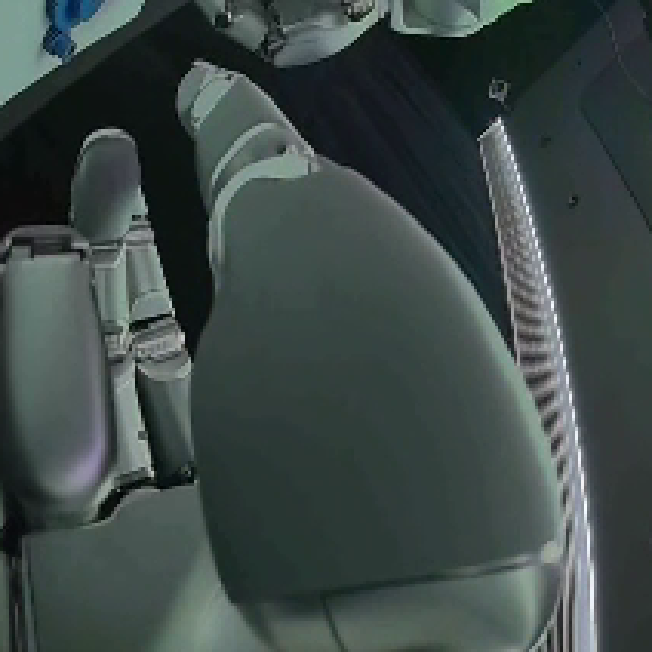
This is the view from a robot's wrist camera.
- What's the depth of pixel (x=548, y=179) in this frame? Answer in a sentence.
- The camera depth at pixel (x=548, y=179) is 2.45 m.
- I need to know: is pixel (x=527, y=352) over 1 m from the camera?
- yes
- How far is pixel (x=595, y=247) from where the picture was taken? Answer in a sentence.
- The distance between the camera and pixel (x=595, y=247) comes out to 2.02 m.
